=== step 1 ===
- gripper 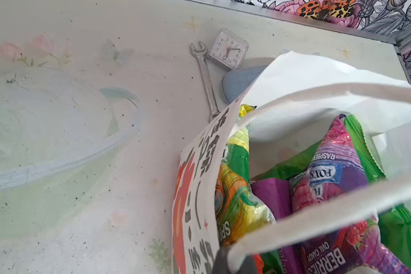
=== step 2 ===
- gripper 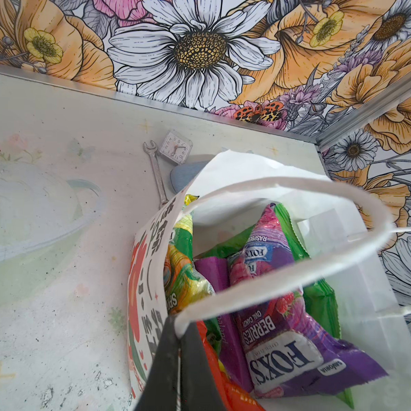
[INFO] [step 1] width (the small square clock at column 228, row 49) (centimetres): 5.8
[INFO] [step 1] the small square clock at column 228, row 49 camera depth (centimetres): 47.5
